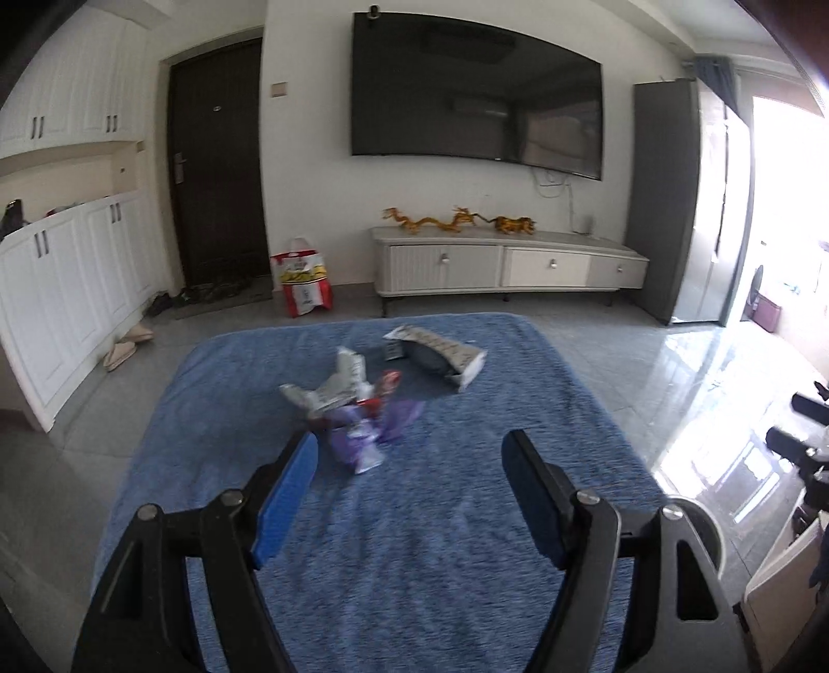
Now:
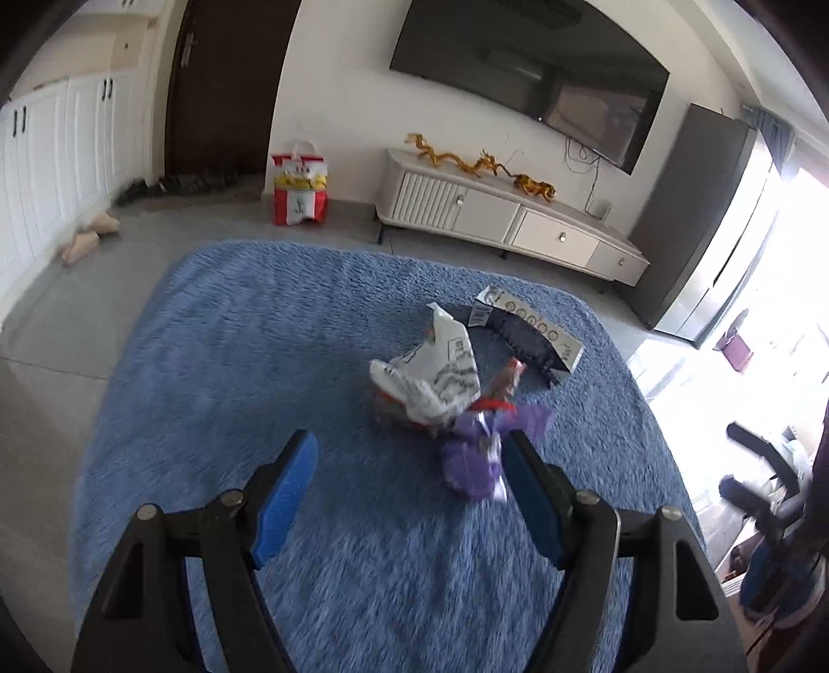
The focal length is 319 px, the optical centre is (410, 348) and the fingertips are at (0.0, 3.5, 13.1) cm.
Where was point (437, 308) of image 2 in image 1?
[341, 349]
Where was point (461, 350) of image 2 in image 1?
[352, 372]
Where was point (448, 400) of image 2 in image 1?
[327, 401]
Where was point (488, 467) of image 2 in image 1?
[351, 440]
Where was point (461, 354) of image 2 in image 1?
[352, 375]
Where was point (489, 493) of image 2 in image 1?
[356, 460]
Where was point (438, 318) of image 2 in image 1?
[340, 355]
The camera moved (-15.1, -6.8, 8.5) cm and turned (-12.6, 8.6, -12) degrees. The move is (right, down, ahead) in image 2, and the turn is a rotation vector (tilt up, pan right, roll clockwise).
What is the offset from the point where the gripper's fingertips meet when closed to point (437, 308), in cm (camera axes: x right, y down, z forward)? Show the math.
In image 1: (341, 349)
Lens distortion: small
Without the rotation = (341, 349) rotated by (12.6, -8.6, 12) degrees = (295, 256)
Parallax in x = 295 − 437 = -142 px
Pixels from centre = 295 − 410 = -115 px
Depth = (focal length × move right − pixels from centre × move ahead) / parallax = (319 × (-15.1) − (-115) × 8.5) / (-142) = (-4816.9 − (-977.5)) / (-142) = -3839.4 / (-142) = 27.0 cm
Right of the camera = (x − centre x) × depth / focal length = (437 − 410) × 27.0 / 319 = 2.3 cm
Down from the camera = (y − centre y) × depth / focal length = (308 − 348) × 27.0 / 319 = -3.4 cm
Offset = (right, down, depth) − fingertips = (2.3, -3.4, 27.0) − (0.0, 3.5, 13.1) = (2.3, -6.9, 13.9) cm
Between the fingers? no
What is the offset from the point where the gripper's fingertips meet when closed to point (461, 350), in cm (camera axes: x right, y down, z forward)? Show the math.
In image 1: (352, 372)
Lens distortion: small
Without the rotation = (352, 372) rotated by (12.6, -8.6, 12) degrees = (303, 283)
Parallax in x = 303 − 461 = -158 px
Pixels from centre = 303 − 410 = -107 px
Depth = (focal length × move right − pixels from centre × move ahead) / parallax = (319 × (-15.1) − (-107) × 8.5) / (-158) = (-4816.9 − (-909.5)) / (-158) = -3907.4 / (-158) = 24.7 cm
Right of the camera = (x − centre x) × depth / focal length = (461 − 410) × 24.7 / 319 = 3.9 cm
Down from the camera = (y − centre y) × depth / focal length = (350 − 348) × 24.7 / 319 = 0.2 cm
Offset = (right, down, depth) − fingertips = (3.9, 0.2, 24.7) − (0.0, 3.5, 13.1) = (3.9, -3.3, 11.6) cm
Between the fingers? no
